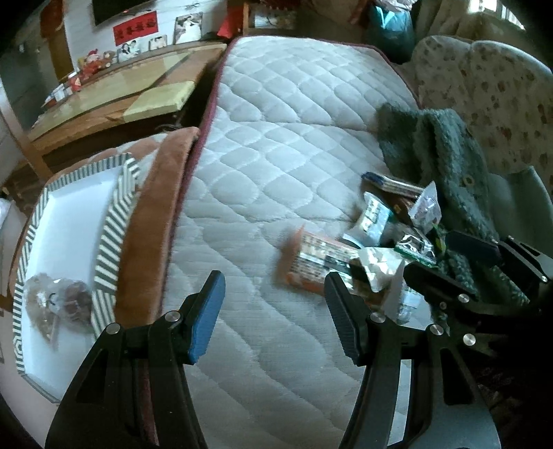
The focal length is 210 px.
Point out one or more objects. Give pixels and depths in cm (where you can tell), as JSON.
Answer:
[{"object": "brown cushion", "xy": [151, 214], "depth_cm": 23.3}, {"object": "floral cushion", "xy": [490, 86]}, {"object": "orange-edged box", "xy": [311, 262], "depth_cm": 20.8}, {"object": "striped-walled white box", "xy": [114, 221], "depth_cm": 18.6}]

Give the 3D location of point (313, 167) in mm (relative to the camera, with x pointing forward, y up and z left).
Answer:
(324, 93, -62)

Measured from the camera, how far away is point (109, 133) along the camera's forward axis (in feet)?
1.381

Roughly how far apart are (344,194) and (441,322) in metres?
0.237

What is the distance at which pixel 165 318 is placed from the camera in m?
0.072

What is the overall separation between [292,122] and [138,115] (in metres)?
0.382

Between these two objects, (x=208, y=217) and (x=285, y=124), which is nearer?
(x=208, y=217)

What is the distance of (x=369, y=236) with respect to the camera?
233 millimetres

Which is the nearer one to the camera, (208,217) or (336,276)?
(336,276)

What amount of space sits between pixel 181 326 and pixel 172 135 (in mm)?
344

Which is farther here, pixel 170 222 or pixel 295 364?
pixel 170 222

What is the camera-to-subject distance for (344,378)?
0.168 meters

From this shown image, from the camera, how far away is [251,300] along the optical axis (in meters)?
0.210

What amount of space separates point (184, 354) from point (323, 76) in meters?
0.522

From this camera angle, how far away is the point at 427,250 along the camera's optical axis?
20.1 centimetres

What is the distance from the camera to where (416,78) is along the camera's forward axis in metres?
0.430

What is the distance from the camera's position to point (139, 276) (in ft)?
0.625

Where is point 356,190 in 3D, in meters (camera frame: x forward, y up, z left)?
(0.308, 0.055, -0.126)
